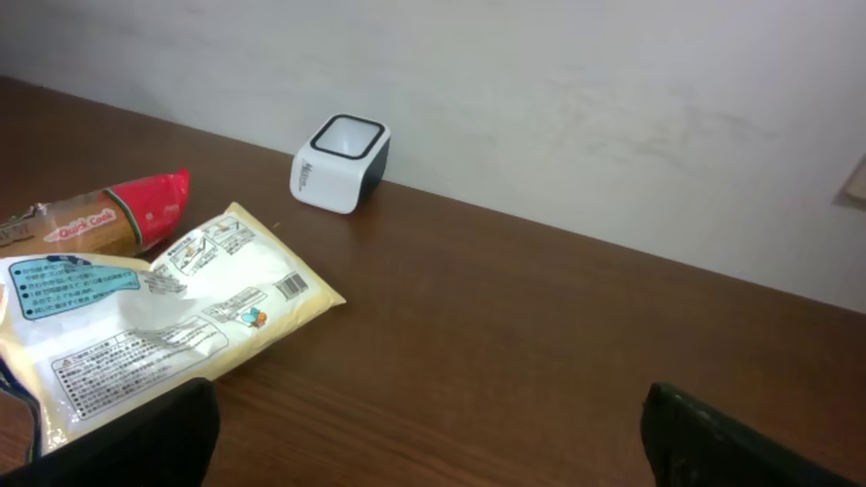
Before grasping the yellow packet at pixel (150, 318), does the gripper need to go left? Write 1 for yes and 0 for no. 1
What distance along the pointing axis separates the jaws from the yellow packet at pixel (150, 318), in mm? 149 mm
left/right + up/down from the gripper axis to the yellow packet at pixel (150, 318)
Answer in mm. 170 mm left, 82 mm down
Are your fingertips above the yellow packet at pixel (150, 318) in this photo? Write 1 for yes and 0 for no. 0
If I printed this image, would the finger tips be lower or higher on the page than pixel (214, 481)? higher
